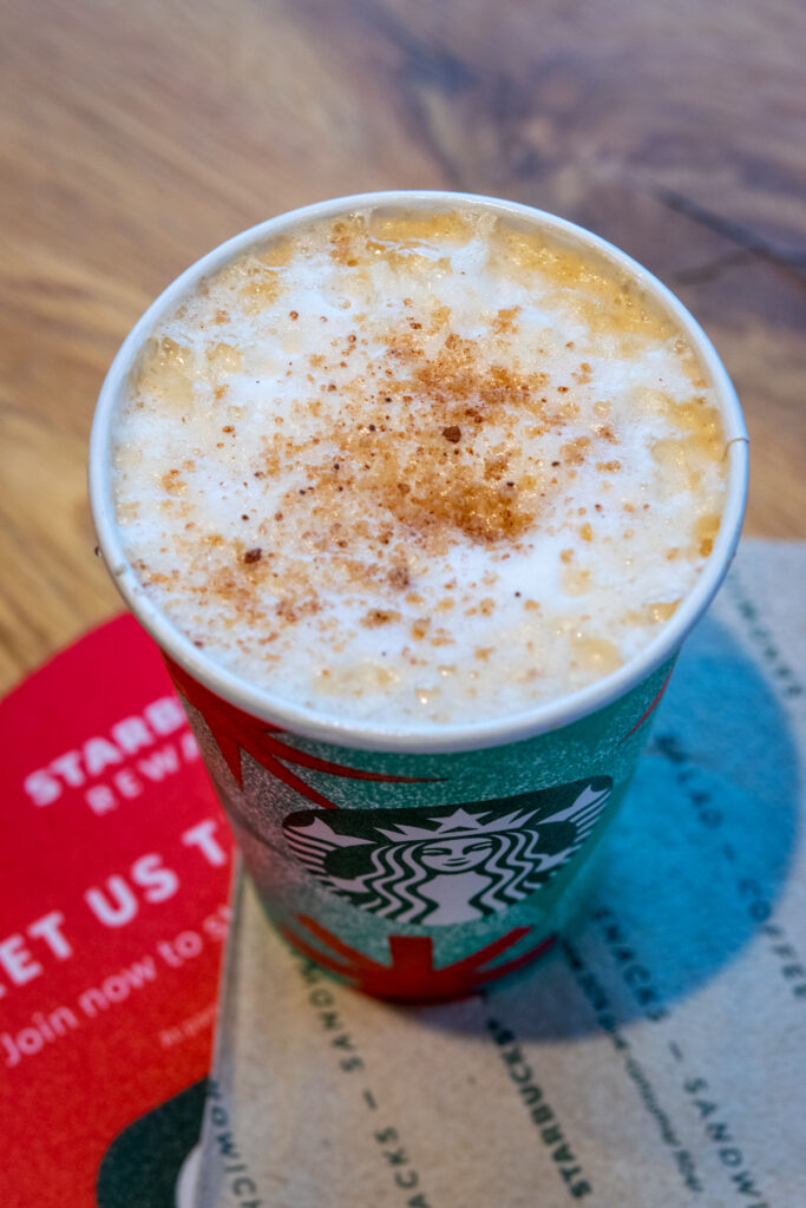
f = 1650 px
Of the drink in cup near (417, 562) and point (6, 990), which one is farther from the camera? Answer in a sentence. The more distant is point (6, 990).
In terms of distance from the camera, by what margin does point (165, 867) exceed the cup rim near (446, 731) in centimeters? Tell me briefly. 10.2 cm more distance.
Range to the starbucks cup near (428, 796) in centimeters? Tell me briefly. About 23.1 cm.
What is the depth value of point (745, 834) in centimeters? Tell me briefly. Maybe 32.1 cm.
Tell me how far it is between the drink in cup near (417, 562) and the cup rim near (446, 731). (Unit: centimeters) Tell me briefly. Around 3.3 cm, point to point.
I'd like the distance from the camera to point (355, 399). (Unit: centimeters) Answer in a sentence. It's roughly 25.4 cm from the lens.
